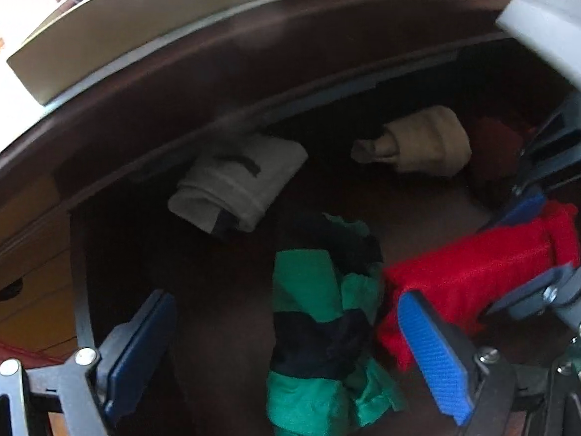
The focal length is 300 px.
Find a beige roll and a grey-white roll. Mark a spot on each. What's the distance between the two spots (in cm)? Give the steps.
Beige roll: pixel (424, 140), depth ≈ 19.5 cm
Grey-white roll: pixel (241, 182), depth ≈ 19.9 cm
Gap in the image plane ≈ 13.1 cm
Depth gap = 19.9 − 19.5 = 0.4 cm
Straight-line distance = √(gap in the image plane² + depth gap²) = √(13.1² + 0.4²) = 13.1 cm
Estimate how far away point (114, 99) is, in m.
0.09
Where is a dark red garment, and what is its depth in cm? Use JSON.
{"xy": [494, 153], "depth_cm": 18.9}
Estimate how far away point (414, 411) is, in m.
0.15
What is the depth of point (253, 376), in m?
0.17
